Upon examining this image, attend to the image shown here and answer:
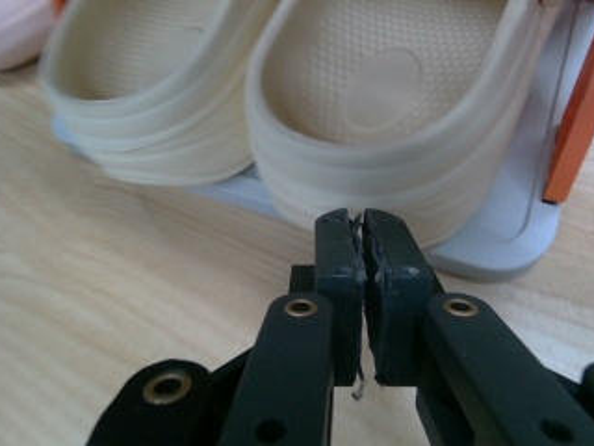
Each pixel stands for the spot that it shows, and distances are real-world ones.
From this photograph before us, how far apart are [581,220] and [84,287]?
0.663ft

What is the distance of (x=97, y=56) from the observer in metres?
0.161

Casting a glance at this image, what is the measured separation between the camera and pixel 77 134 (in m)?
0.148

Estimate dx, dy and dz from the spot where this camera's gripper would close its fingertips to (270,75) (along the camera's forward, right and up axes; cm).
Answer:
(1.2, -2.4, 5.1)

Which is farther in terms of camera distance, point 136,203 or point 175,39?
point 136,203

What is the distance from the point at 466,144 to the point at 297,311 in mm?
66

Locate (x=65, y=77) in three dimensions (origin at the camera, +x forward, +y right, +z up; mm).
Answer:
(149, -82, 52)

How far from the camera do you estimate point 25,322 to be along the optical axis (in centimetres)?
17.8

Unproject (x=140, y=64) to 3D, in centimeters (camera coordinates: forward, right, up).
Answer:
(16.7, -6.3, 6.4)

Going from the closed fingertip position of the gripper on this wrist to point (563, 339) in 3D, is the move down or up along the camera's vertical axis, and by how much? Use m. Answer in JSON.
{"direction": "down", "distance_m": 0.032}

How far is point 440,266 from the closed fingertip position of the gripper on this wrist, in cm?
4.8

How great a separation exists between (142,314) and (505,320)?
0.138 m

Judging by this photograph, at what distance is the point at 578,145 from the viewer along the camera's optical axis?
0.121 meters

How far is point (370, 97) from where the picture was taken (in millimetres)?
133

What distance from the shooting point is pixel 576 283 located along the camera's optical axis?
0.132 meters

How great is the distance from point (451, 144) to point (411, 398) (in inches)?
3.25

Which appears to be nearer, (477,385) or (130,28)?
(477,385)

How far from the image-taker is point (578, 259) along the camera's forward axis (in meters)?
0.135

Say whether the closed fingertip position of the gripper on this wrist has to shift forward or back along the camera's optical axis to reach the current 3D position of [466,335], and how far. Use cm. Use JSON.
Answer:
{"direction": "back", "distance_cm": 5.3}

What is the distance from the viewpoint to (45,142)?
0.230 meters

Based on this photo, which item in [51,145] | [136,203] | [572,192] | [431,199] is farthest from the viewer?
[51,145]

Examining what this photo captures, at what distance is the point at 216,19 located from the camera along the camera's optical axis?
0.435 ft

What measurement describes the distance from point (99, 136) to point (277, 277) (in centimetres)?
8.0

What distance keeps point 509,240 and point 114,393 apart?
15.3 centimetres

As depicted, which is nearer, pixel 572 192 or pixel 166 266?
pixel 572 192

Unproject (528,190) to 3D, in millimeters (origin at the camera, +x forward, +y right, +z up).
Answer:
(139, 83, 12)

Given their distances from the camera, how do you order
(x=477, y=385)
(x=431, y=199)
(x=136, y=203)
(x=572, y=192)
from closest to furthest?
(x=477, y=385) < (x=431, y=199) < (x=572, y=192) < (x=136, y=203)
